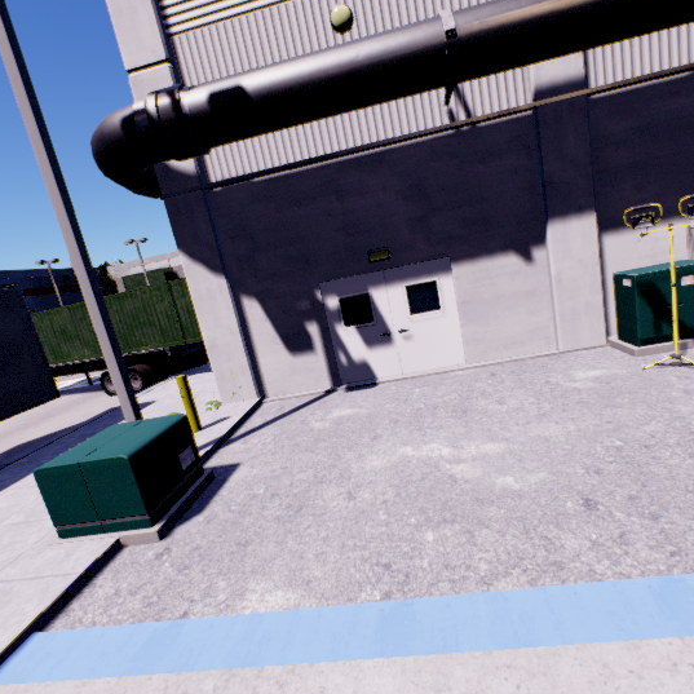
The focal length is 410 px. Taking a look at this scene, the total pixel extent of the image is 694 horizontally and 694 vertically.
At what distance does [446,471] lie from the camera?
5.21m

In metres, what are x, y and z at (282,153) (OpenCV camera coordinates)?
(-1.38, -4.17, 9.06)

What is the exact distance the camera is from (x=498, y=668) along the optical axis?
2.61 m

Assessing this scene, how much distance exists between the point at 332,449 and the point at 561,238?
6338 millimetres

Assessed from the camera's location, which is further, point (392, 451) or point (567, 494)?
point (392, 451)

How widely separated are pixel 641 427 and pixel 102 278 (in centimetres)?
7873

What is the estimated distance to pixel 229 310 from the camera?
9.75 meters

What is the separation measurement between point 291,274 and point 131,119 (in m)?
4.07

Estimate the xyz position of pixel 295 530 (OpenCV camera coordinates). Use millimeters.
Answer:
(-581, 2088, 4685)

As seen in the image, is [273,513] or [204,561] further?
[273,513]

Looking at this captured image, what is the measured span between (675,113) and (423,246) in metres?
5.38

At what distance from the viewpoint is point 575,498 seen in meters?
4.14

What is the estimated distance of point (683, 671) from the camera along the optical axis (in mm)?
2340

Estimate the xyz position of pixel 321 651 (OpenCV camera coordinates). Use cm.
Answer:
(-19, 226, 304)

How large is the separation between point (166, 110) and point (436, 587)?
8.49 meters

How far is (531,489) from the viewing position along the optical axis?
4.45 meters

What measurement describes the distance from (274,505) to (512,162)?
7.93 meters

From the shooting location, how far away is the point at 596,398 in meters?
6.33

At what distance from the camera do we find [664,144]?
801cm

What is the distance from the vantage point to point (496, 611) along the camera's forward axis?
302 centimetres

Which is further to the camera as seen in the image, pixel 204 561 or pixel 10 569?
pixel 10 569

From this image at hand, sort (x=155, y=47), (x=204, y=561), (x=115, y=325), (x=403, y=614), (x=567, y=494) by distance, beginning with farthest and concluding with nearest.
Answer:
1. (x=115, y=325)
2. (x=155, y=47)
3. (x=204, y=561)
4. (x=567, y=494)
5. (x=403, y=614)

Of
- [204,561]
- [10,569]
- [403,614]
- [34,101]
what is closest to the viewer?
[403,614]
